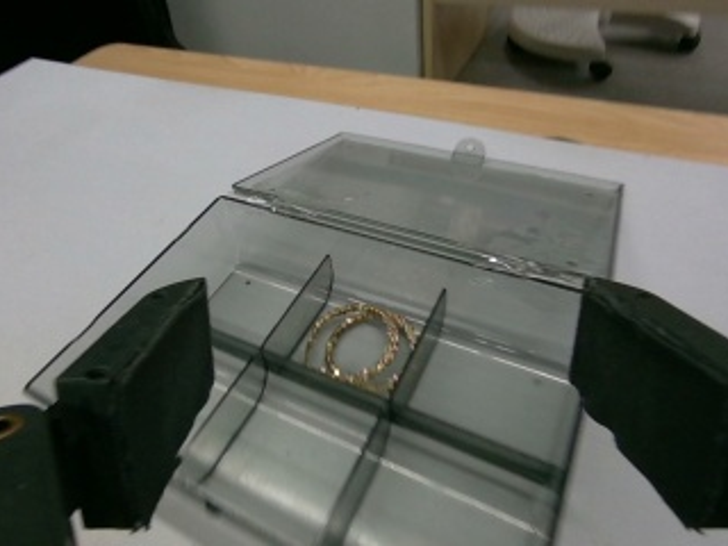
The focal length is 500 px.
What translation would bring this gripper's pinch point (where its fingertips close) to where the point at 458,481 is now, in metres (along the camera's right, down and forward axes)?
(0.029, 0.070, 0.071)

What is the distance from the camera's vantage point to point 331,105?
1.287 ft

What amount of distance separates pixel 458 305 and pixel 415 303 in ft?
0.08

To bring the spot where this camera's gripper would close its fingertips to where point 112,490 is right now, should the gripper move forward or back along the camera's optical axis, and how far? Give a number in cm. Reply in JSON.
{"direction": "back", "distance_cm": 4.8}

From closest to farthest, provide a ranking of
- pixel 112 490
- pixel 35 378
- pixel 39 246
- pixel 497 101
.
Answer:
pixel 112 490
pixel 35 378
pixel 39 246
pixel 497 101

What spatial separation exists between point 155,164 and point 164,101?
103 millimetres

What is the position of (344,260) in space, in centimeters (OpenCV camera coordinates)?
(-0.9, -0.6, 23.7)

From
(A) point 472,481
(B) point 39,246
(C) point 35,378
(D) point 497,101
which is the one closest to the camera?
(A) point 472,481

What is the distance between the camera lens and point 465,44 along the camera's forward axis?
167.6cm

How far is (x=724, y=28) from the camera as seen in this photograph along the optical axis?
173.4 centimetres

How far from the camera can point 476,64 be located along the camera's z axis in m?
1.72

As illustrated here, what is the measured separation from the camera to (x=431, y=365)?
217 millimetres

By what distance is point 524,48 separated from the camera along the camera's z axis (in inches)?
69.22

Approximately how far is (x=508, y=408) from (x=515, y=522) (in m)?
0.04

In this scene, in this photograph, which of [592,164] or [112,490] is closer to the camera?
[112,490]

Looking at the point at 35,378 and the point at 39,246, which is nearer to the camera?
the point at 35,378

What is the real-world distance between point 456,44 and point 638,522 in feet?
5.40

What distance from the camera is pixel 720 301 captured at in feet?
0.75

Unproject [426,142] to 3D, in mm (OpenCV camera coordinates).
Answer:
(43, -90, 342)

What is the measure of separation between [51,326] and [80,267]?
4.4cm

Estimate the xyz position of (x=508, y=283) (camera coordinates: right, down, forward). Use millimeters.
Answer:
(58, 4, 199)

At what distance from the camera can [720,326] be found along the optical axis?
220 millimetres

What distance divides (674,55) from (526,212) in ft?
5.83

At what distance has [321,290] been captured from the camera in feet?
0.80

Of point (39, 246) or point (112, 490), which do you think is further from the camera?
point (39, 246)

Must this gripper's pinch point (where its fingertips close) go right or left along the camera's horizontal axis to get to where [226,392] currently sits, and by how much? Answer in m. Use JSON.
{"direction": "left", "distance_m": 0.066}

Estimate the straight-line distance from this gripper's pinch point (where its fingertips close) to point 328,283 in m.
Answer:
0.14
